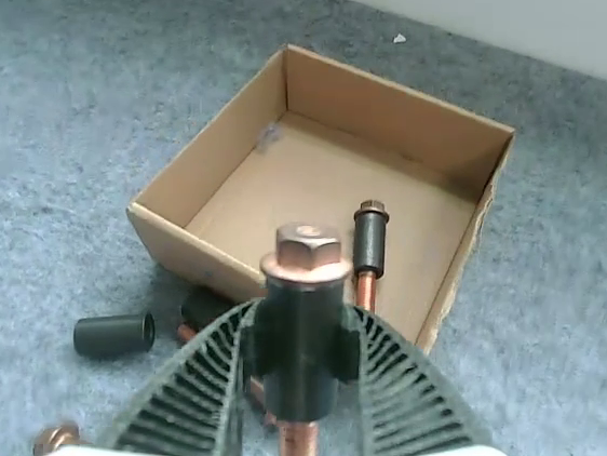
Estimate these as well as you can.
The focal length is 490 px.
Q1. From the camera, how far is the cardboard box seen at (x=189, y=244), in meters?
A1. about 0.229 m

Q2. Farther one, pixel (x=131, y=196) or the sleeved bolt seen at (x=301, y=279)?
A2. pixel (x=131, y=196)

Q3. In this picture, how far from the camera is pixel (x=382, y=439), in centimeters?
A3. about 8.0 cm

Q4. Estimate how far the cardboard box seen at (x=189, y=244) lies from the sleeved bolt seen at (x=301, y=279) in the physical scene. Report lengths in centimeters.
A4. about 13.5 cm

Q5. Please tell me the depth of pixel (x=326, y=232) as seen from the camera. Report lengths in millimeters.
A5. about 108 mm

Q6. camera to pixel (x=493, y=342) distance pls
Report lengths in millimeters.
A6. about 254 mm

